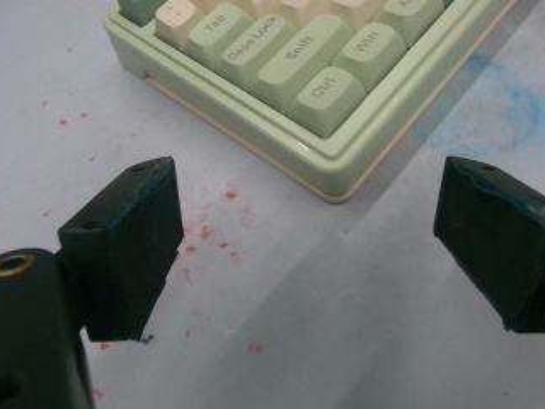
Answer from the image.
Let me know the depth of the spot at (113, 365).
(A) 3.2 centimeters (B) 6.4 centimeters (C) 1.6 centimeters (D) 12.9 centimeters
D
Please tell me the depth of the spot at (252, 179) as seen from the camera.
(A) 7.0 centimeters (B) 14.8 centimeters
B
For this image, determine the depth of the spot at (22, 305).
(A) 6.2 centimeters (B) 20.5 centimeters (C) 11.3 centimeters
A
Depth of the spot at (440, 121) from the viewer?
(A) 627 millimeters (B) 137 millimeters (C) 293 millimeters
B
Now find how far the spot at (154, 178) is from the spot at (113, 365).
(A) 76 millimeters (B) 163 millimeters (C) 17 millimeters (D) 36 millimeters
A
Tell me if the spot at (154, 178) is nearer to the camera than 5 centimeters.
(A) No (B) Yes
A
